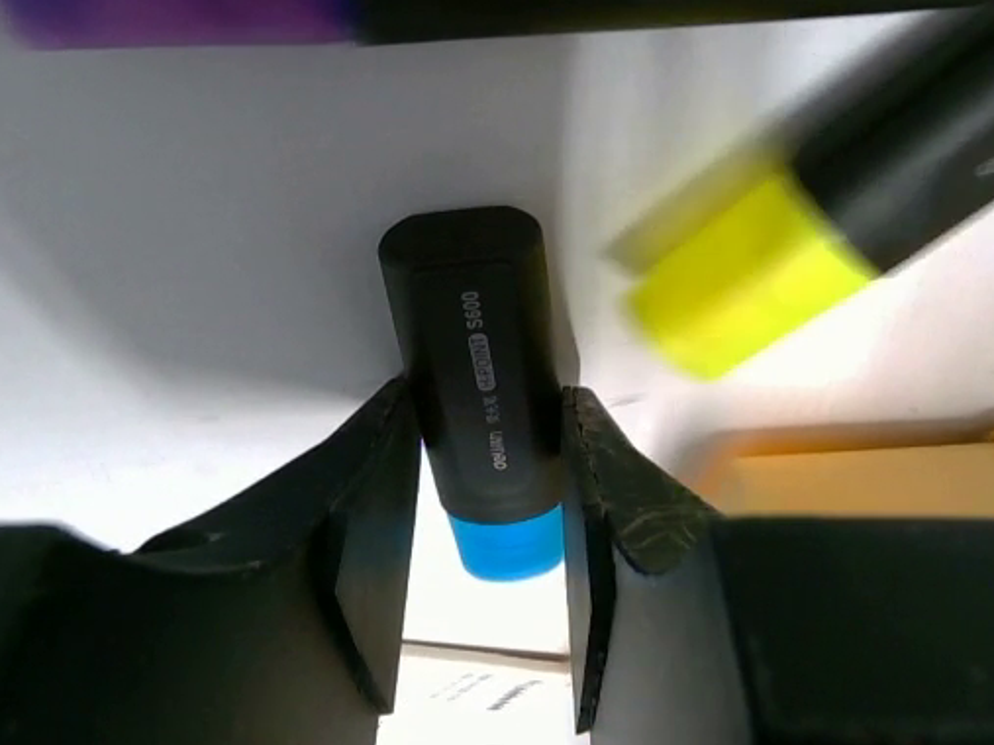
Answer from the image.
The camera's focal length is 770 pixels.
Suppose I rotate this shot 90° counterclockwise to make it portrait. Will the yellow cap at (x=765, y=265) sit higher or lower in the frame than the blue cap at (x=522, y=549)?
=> Higher.
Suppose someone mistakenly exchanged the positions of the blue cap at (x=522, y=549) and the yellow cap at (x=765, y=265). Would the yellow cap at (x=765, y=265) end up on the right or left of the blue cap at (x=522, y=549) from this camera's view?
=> Left.
